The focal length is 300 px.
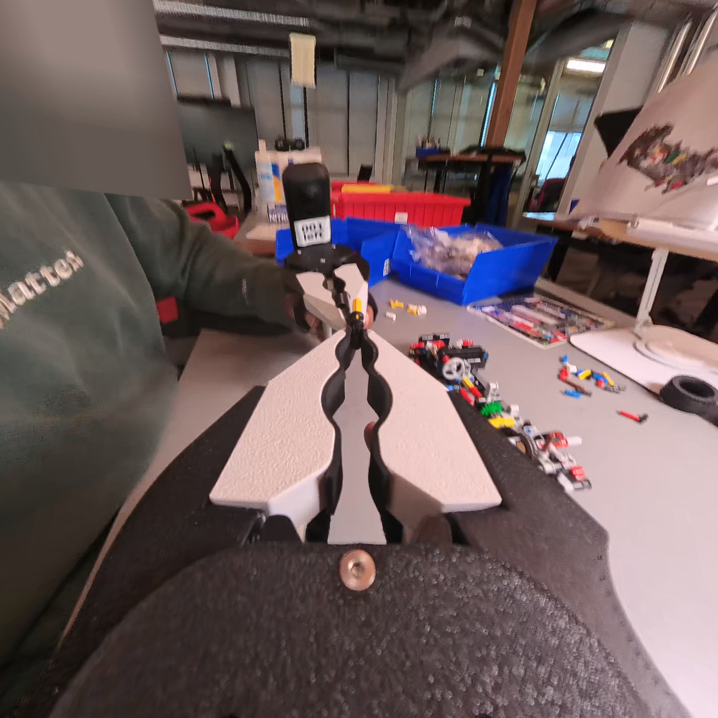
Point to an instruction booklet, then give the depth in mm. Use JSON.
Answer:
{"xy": [536, 318], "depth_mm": 539}

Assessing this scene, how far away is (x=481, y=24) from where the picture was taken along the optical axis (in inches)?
164.82

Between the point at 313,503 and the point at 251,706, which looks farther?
the point at 313,503

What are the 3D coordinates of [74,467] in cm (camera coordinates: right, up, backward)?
(-19.5, -7.4, -20.6)

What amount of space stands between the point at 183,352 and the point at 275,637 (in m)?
0.444

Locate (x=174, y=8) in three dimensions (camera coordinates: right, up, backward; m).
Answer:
(-2.431, 4.618, -3.968)

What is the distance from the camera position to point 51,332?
8.35 inches

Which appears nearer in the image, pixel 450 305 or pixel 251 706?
pixel 251 706

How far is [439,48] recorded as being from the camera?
4.998 m

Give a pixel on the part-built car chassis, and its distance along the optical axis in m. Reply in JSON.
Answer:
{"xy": [485, 396], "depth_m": 0.288}

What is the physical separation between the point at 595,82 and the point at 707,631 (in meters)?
6.851

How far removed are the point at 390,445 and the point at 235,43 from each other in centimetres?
709.5

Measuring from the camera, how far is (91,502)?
0.211 m

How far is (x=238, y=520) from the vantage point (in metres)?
0.060

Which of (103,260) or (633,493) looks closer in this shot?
(633,493)

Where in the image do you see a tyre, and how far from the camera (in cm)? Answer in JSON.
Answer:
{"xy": [691, 392], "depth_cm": 34.5}

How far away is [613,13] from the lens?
3.629 metres

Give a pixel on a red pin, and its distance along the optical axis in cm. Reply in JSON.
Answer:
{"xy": [631, 416], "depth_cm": 32.1}

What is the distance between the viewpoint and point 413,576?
0.160 ft

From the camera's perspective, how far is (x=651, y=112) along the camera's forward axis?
0.442 metres

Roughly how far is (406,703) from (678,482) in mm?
350
